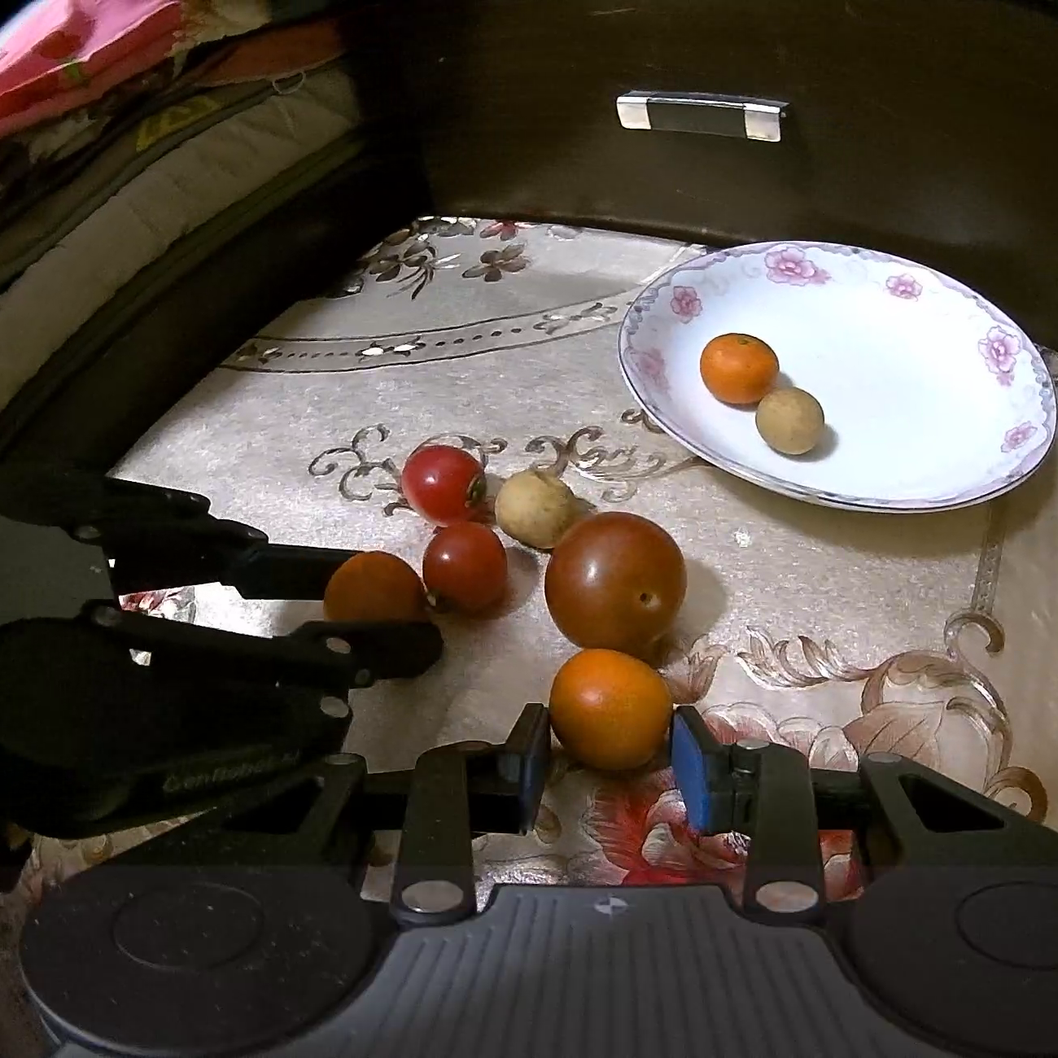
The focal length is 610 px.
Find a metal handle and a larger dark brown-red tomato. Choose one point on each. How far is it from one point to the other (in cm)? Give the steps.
Metal handle: pixel (666, 111), depth: about 24.0 cm
Larger dark brown-red tomato: pixel (617, 574), depth: about 16.1 cm
Offset across the image: about 23.6 cm
Depth offset = 24.0 - 16.1 = 7.9 cm
Distance = sqrt(offset across the image^2 + depth offset^2) = sqrt(23.6^2 + 7.9^2) = 24.9 cm
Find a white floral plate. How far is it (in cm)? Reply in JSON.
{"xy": [933, 391], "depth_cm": 22.7}
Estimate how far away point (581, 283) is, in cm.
31.1
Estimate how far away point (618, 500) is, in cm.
21.9
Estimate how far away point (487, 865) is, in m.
0.150
